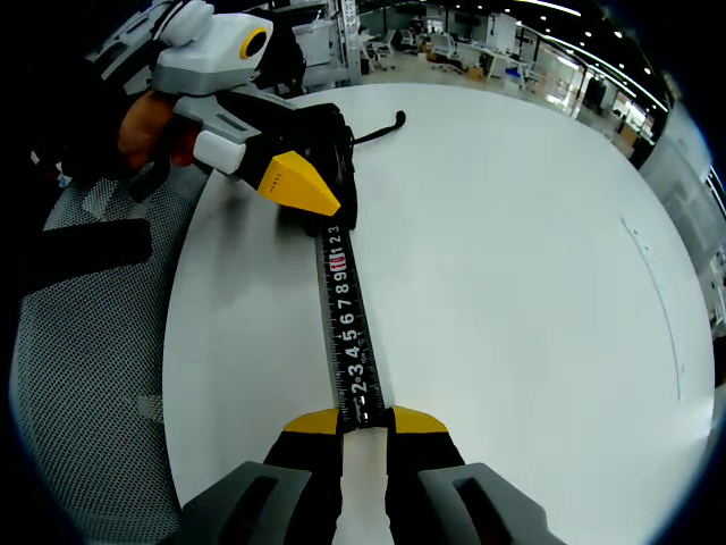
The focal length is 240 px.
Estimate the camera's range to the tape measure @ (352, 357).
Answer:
0.117 meters
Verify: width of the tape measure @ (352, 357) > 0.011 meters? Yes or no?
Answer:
yes
